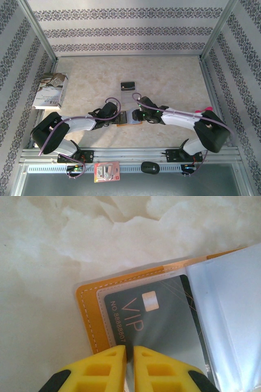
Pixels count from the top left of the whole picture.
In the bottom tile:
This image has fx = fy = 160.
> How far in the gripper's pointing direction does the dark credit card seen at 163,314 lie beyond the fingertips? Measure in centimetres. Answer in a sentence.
To be level with the dark credit card seen at 163,314, the gripper must still advance 1.4 cm.
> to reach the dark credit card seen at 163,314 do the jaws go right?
yep
